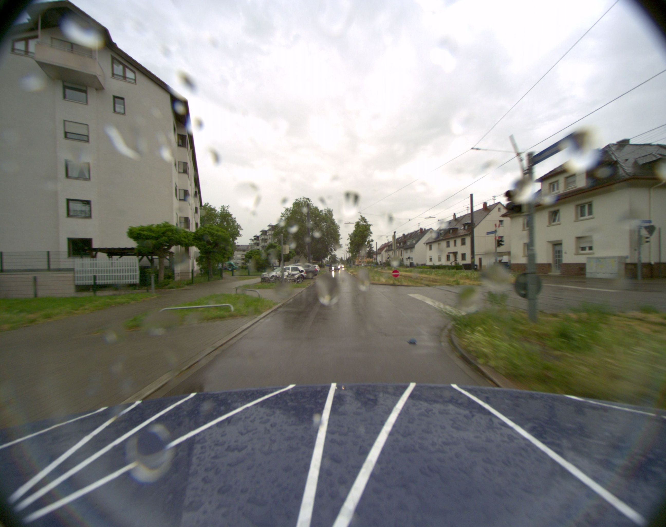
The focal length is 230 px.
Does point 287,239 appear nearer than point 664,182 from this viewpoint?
No

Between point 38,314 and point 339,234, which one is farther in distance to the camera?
point 339,234

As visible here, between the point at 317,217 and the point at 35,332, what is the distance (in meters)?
59.3

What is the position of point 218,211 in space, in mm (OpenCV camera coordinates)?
(-33675, -15804, 68239)

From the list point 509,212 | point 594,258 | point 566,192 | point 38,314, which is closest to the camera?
point 509,212

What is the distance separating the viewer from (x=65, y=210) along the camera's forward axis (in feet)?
53.6

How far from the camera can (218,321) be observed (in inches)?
263

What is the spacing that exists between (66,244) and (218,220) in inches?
2219

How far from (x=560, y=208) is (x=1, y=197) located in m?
42.4

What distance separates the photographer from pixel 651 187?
16.2 m

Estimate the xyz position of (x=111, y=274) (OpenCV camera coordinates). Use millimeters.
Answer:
(-13580, 499, 14257)

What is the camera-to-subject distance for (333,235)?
62.7m

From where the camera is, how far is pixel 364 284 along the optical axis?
58.8 feet

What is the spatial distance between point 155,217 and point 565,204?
34.8 metres

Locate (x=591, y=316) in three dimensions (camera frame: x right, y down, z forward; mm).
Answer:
(4882, 943, 4434)

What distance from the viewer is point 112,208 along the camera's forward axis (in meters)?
17.7

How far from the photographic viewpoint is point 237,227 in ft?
248

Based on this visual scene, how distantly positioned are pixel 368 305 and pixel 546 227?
78.4 ft

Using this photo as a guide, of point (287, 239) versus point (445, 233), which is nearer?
point (445, 233)

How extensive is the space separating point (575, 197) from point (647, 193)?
359cm

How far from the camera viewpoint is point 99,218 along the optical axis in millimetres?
17216

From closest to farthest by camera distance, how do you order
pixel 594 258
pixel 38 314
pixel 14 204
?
pixel 38 314, pixel 14 204, pixel 594 258

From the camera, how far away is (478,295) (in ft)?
37.3
